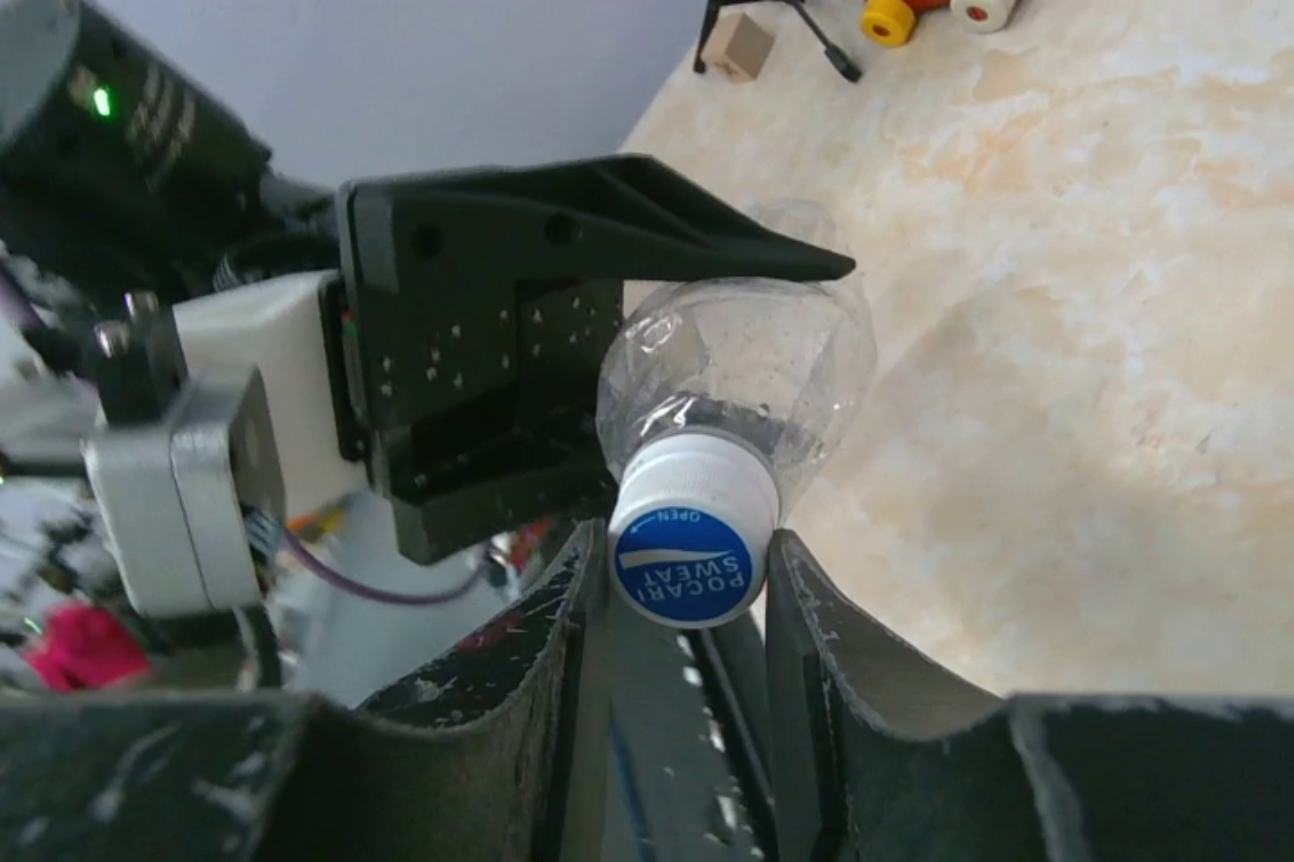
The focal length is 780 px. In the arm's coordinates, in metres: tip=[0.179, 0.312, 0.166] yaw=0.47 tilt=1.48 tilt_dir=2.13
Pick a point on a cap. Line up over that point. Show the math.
Cap: at (698, 501)
Where the gripper would land: (696, 543)
Gap right in the image ≈ 0.016 m
Gap up in the image ≈ -0.002 m
Image right, in the arm's axes = (cos(yaw), sin(yaw)) = (cos(0.47), sin(0.47)) = (0.892, 0.453)
Image up, in the arm's axes = (-sin(yaw), cos(yaw)) = (-0.453, 0.892)
Move = gap right × image right + gap up × image up = 0.016 × (0.892, 0.453) + (-0.002) × (-0.453, 0.892) = (0.015, 0.005) m
New position = tip + move = (0.179, 0.312) + (0.015, 0.005) = (0.194, 0.317) m
Length of the move = √(0.015² + 0.005²) = 0.016 m
Lined up already (within 0.02 m)? 0.016 < 0.02, so yes
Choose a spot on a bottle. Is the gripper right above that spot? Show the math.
Bottle: at (741, 360)
Where the gripper would land: (696, 543)
Gap right in the image ≈ 0.005 m
Gap up in the image ≈ 0.047 m
Image right, in the arm's axes = (cos(yaw), sin(yaw)) = (cos(0.47), sin(0.47)) = (0.892, 0.453)
Image up, in the arm's axes = (-sin(yaw), cos(yaw)) = (-0.453, 0.892)
Move = gap right × image right + gap up × image up = 0.005 × (0.892, 0.453) + 0.047 × (-0.453, 0.892) = (-0.017, 0.044) m
New position = tip + move = (0.179, 0.312) + (-0.017, 0.044) = (0.162, 0.356) m
Length of the move = √((-0.017)² + 0.044²) = 0.047 m
Lined up (within 0.02 m)? 0.047 ≥ 0.02, so no
